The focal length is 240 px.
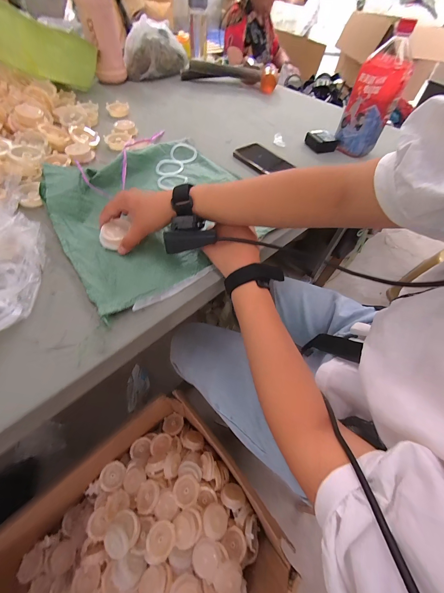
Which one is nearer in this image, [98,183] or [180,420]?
[98,183]

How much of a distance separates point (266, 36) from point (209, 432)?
1.942 m

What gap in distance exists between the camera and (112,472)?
0.599m

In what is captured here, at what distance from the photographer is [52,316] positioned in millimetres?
300

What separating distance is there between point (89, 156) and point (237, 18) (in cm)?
134.1

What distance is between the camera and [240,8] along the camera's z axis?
1.171 metres

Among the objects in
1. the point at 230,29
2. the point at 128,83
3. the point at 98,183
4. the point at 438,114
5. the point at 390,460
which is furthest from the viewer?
the point at 230,29

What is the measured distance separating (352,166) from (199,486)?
0.704 m

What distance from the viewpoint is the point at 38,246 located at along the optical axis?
339 millimetres

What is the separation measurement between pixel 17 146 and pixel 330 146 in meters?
0.658

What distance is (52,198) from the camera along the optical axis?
1.206ft

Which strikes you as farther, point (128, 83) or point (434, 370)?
point (128, 83)

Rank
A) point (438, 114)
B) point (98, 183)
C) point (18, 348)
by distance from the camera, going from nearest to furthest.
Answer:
point (438, 114) < point (18, 348) < point (98, 183)

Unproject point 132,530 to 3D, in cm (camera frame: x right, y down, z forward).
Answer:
(-18.6, 48.6, 49.8)

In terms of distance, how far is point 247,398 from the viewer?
400 millimetres

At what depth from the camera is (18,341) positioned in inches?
10.93

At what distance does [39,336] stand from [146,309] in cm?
12.4

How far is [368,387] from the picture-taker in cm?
23.8

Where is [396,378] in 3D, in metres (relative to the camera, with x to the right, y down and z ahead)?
(0.159, 0.075, 0.218)

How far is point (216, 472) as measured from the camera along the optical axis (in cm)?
58.5

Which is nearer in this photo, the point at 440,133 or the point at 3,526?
the point at 440,133

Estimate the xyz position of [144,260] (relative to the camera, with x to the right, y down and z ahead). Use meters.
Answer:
(-0.115, -0.053, 0.355)

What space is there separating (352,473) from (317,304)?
342 millimetres
